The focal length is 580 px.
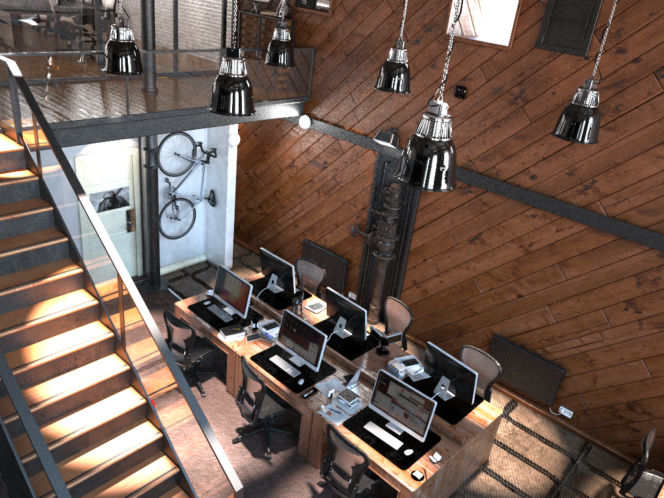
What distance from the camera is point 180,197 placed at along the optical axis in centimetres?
969

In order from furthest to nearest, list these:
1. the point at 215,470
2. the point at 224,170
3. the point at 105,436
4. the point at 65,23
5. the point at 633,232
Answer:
the point at 224,170, the point at 65,23, the point at 633,232, the point at 105,436, the point at 215,470

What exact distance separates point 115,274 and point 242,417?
2850mm

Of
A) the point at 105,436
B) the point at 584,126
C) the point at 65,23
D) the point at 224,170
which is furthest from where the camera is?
the point at 224,170

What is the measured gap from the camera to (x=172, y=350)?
23.8ft

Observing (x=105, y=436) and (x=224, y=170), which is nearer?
(x=105, y=436)

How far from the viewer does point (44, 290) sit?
5264 millimetres

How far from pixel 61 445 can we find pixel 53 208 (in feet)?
7.30

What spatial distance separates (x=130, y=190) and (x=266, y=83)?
109 inches

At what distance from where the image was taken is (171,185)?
31.0 ft

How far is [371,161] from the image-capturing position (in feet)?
28.4

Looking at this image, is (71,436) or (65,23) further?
(65,23)

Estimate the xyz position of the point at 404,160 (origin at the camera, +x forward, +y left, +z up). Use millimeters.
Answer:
(4000, -503, 616)

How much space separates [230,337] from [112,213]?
10.6ft

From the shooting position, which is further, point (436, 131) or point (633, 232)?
point (633, 232)

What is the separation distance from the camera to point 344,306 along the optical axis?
7.40m

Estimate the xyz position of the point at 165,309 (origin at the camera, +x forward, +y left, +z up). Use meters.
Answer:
(9.00, 2.60, -0.95)

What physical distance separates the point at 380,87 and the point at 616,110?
2.60 m

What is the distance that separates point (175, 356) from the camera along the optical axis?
23.7 ft

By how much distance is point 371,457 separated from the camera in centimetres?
577

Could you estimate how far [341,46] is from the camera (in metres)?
8.47

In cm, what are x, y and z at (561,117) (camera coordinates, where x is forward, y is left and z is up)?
(557, -222, 127)

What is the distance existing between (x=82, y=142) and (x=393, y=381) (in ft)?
14.8
